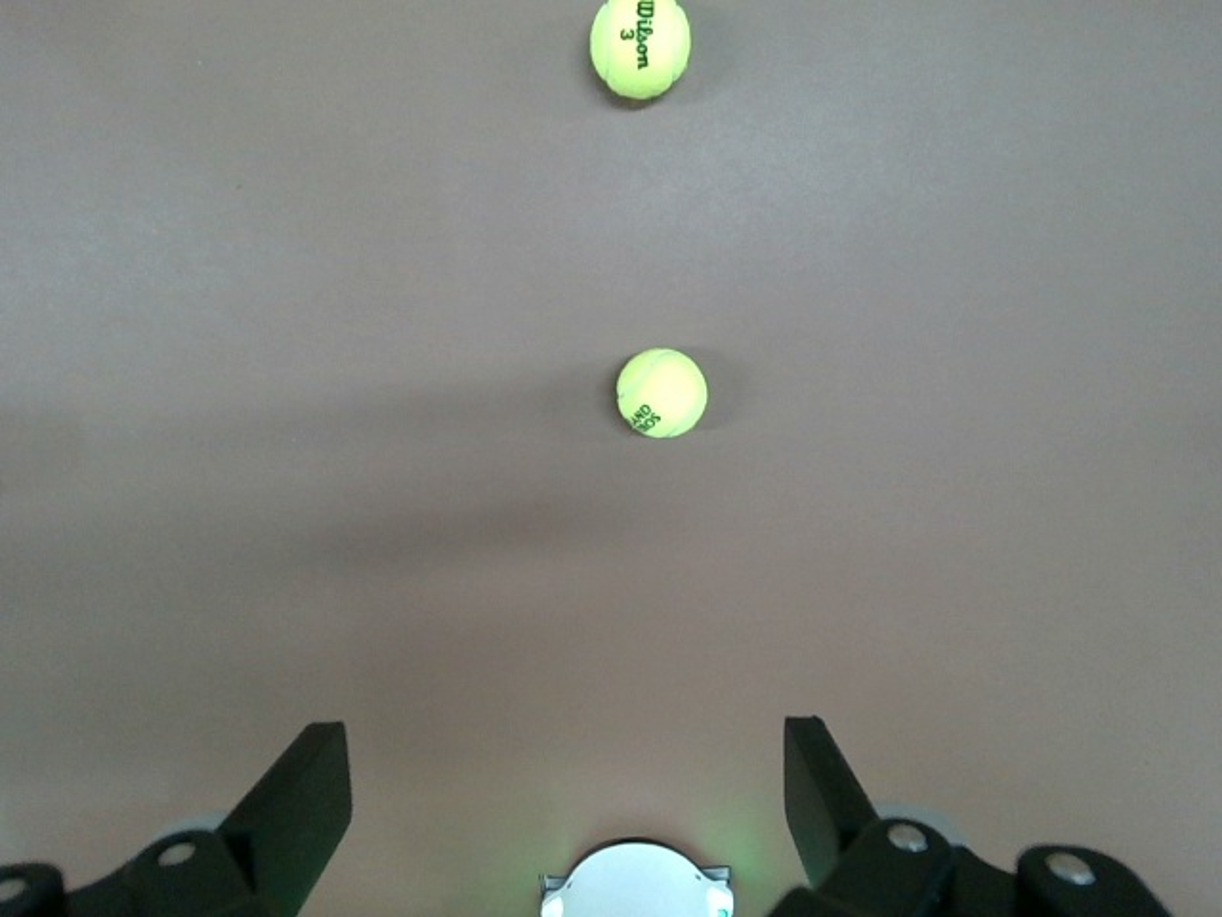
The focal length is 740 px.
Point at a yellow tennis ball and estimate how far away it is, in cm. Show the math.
Position in the image: (638, 37)
Opposite edges: (590, 49), (688, 49)
Span in pixels = 688 - 590 = 98 px
Real span ≈ 6.5 cm
Depth = focal length · real span / span in pixels = 740 · 6.5 / 98 = 49.1 cm
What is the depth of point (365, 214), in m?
0.568
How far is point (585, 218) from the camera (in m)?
0.565
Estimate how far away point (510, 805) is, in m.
0.703
